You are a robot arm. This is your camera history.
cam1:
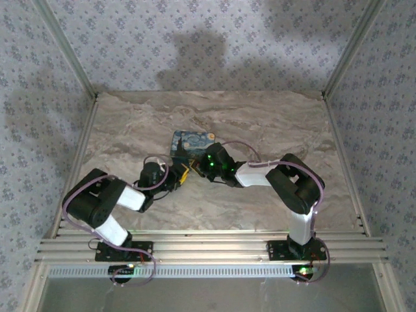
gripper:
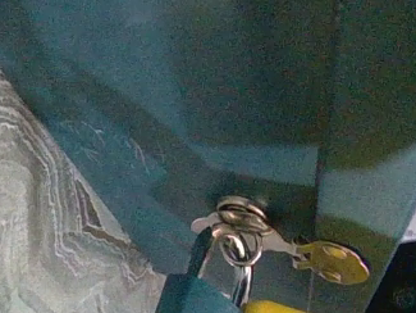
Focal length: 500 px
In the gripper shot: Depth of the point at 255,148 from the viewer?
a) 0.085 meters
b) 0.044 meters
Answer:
a) 0.085 meters
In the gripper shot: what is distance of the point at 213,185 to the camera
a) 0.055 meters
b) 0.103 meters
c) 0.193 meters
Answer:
b) 0.103 meters
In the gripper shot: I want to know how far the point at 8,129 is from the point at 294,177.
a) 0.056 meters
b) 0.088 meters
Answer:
a) 0.056 meters
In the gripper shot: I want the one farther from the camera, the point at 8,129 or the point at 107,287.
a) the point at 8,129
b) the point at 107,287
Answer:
b) the point at 107,287
